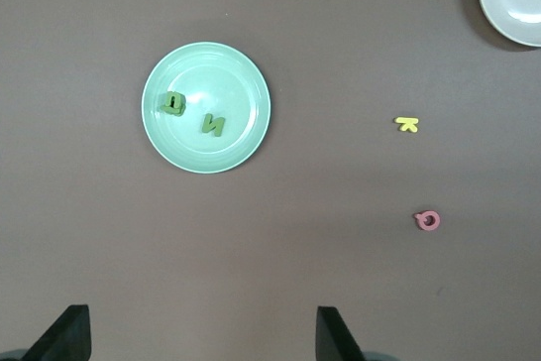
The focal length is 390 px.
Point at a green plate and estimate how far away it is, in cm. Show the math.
Location: (222, 84)
Edge pixels: (206, 43), (206, 173)
Span in pixels = 173 − 43 = 130 px
True span ≈ 19.8 cm
Depth = focal length × true span ÷ span in pixels = 390 × 19.8 ÷ 130 = 59.4 cm
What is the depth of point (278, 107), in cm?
60.8
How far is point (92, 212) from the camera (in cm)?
65.1
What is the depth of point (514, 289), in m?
0.631
